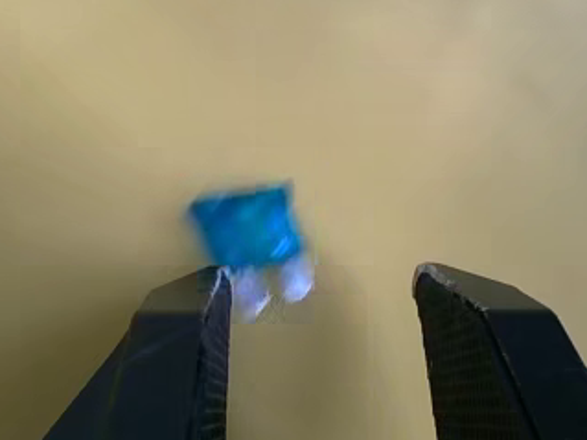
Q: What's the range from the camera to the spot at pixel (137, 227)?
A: 112 millimetres.
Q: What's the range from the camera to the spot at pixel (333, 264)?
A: 129 millimetres.
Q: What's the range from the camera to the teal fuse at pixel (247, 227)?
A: 115 millimetres.
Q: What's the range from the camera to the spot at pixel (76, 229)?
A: 107 millimetres.
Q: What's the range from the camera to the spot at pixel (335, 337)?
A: 121 millimetres.
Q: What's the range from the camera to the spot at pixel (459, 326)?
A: 83 millimetres.
